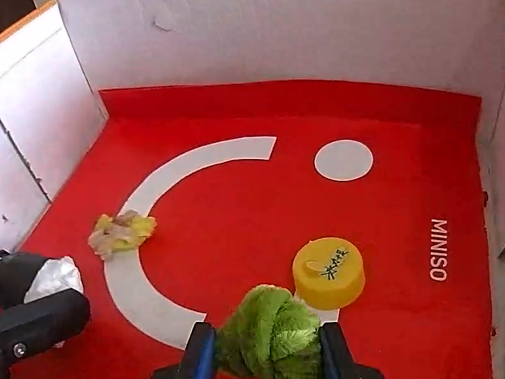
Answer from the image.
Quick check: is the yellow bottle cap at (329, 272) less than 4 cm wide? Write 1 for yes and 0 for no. 1
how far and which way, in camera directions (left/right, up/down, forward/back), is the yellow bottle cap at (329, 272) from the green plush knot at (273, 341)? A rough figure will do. right: 2 cm; up: 1 cm; forward: 5 cm
